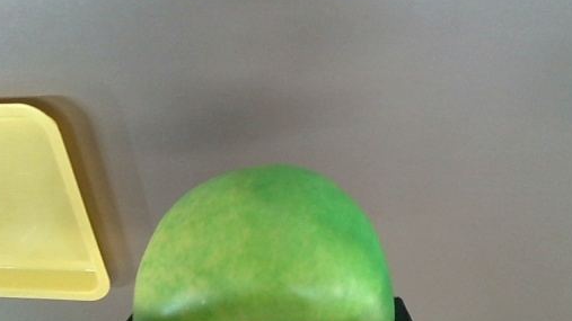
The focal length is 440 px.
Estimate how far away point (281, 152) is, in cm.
45.4
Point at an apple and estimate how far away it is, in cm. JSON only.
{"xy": [264, 314], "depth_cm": 10.8}
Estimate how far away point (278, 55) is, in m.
0.409
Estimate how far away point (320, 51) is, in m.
0.402
